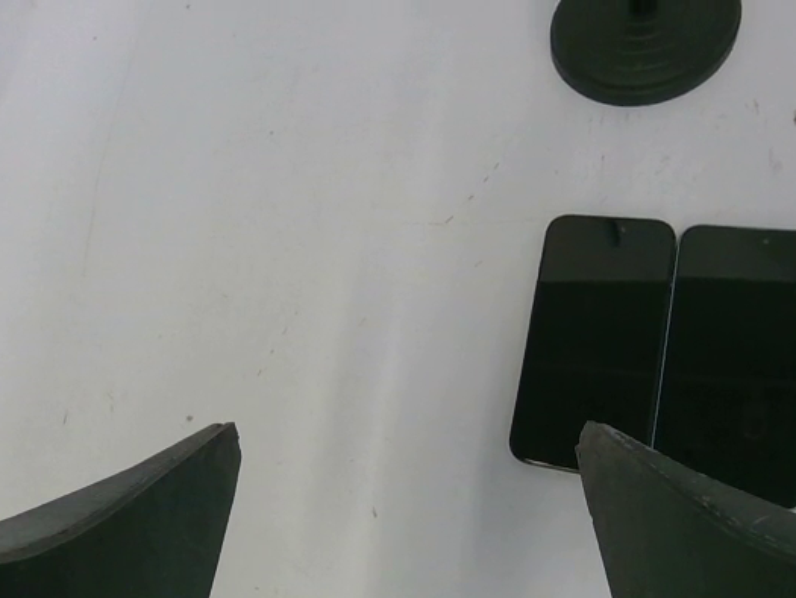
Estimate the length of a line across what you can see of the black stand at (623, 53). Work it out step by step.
Real size ≈ 10.3 cm
Endpoints: (552, 53), (728, 53)
Size in pixels = 728 − 552 = 176 px
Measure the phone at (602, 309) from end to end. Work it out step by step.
Real size ≈ 14.4 cm
Endpoints: (574, 469), (618, 218)
Size in pixels = √((618 − 574)² + (469 − 218)²) = 255 px
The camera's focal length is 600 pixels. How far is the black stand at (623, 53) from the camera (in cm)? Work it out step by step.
Distance = focal length × real size / size in pixels = 600 × 10.3 / 176 = 35.1 cm
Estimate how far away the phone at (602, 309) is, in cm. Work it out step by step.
Distance = focal length × real size / size in pixels = 600 × 14.4 / 255 = 33.9 cm
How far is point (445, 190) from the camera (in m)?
0.38
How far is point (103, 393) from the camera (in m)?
0.42
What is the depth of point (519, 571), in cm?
30.7
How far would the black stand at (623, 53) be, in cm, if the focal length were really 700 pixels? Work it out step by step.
Distance = focal length × real size / size in pixels = 700 × 10.3 / 176 = 41.0 cm
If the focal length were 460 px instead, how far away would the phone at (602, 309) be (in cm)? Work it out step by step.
Distance = focal length × real size / size in pixels = 460 × 14.4 / 255 = 26.0 cm
